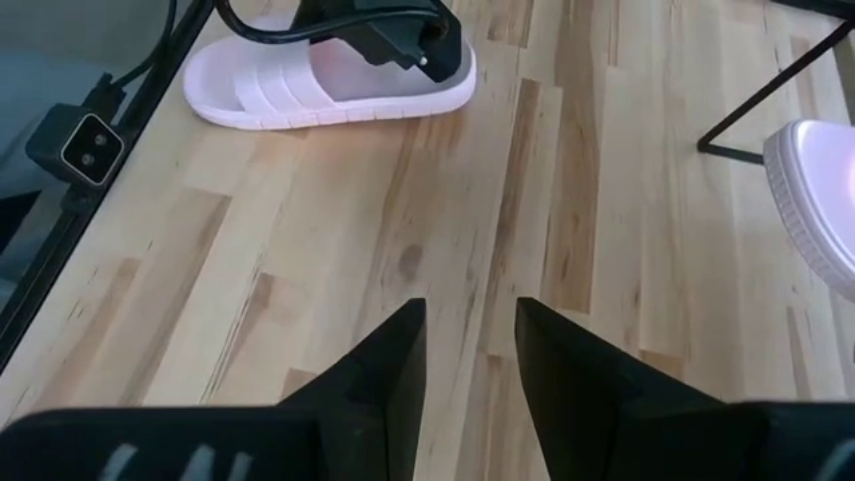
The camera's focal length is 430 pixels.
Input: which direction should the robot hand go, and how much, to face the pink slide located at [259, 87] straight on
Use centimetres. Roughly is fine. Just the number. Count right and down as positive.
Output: -16, -5
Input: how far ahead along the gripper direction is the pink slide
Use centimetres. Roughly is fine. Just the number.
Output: 28
